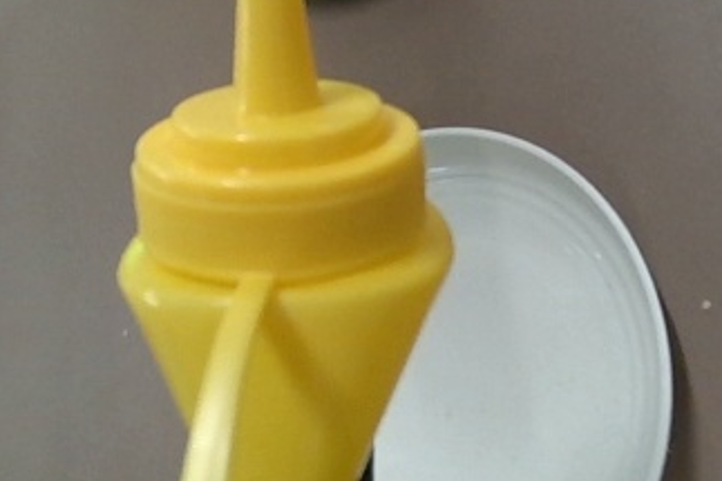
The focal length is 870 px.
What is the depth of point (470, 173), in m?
0.351
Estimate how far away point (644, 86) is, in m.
0.333
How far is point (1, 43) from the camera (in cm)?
65.7
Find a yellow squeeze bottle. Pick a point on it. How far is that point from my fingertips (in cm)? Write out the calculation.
Where the fingertips would meet: pixel (319, 466), depth: about 16.4 cm
Yellow squeeze bottle: pixel (285, 269), depth: about 9.8 cm
Ahead = object depth - fingertip depth = 9.8 - 16.4 = -6.6 cm
Right of the fingertips: about 0.0 cm
Down from the fingertips: about -4.6 cm
Total distance = sqrt(ahead^2 + right^2 + down^2) = sqrt((-6.6)^2 + 0.0^2 + (-4.6)^2) = 8.0 cm
